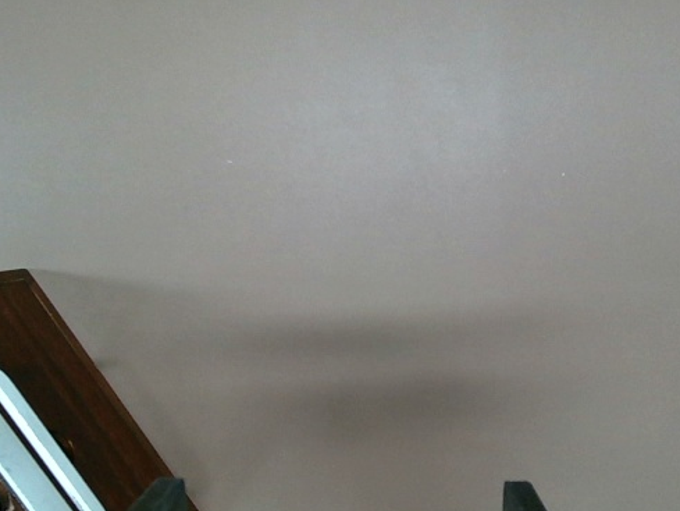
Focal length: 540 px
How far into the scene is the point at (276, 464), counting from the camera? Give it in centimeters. 59.6cm.
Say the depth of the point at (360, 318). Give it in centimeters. 56.5cm.
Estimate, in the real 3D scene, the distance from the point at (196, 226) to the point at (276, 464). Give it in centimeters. 27.5cm.
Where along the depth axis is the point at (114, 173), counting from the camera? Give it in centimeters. 57.4cm.
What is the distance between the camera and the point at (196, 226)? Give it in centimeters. 57.1cm.
